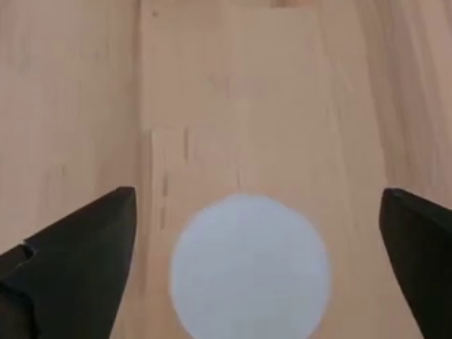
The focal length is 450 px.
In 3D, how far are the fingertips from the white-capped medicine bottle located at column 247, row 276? 25 millimetres
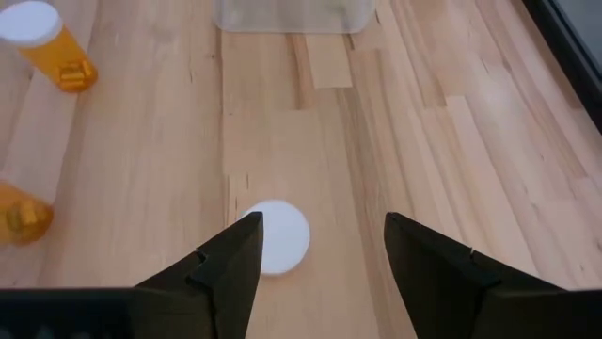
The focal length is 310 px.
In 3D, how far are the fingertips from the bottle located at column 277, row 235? 81 millimetres
